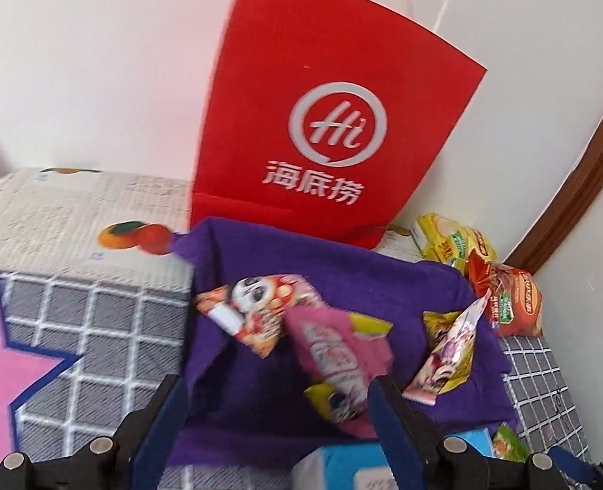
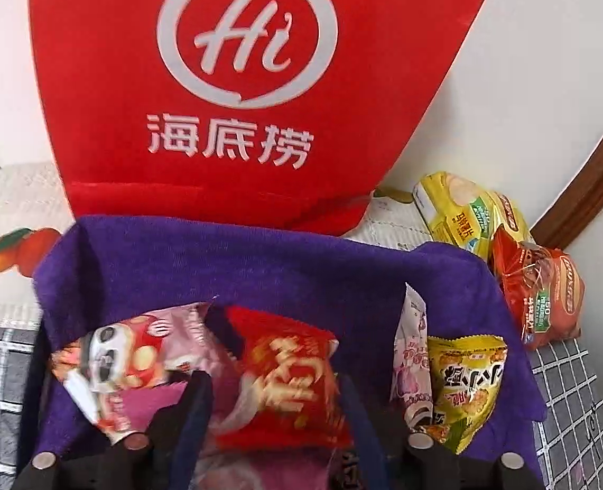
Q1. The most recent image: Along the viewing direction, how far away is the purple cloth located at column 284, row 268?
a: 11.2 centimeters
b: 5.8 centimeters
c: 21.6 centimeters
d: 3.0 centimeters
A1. c

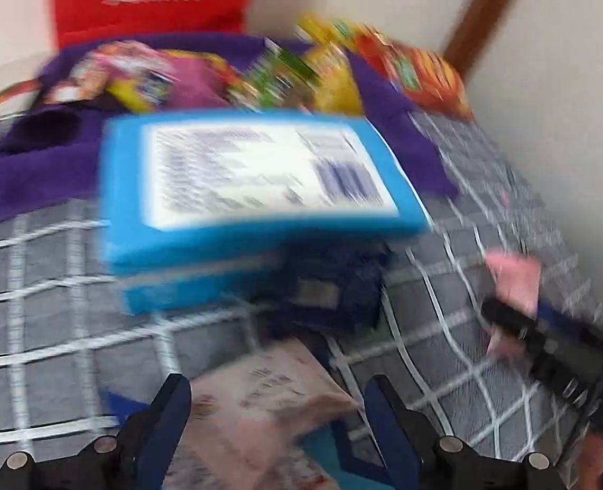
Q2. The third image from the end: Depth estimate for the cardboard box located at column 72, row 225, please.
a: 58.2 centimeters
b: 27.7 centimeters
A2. b

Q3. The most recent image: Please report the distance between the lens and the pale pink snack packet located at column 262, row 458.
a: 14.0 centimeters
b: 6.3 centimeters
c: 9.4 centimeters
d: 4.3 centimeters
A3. c

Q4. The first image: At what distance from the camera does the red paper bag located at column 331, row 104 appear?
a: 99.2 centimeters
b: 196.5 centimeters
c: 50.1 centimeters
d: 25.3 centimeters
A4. d

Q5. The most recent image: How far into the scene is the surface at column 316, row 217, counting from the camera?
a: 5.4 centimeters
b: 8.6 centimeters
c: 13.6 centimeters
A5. c

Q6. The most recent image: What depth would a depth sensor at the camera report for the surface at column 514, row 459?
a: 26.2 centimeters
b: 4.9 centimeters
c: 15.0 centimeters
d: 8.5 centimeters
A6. c

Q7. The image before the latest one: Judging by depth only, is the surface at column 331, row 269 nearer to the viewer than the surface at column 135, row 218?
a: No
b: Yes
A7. a

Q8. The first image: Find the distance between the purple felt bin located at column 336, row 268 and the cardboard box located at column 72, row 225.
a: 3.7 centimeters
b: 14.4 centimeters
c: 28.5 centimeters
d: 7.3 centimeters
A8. c

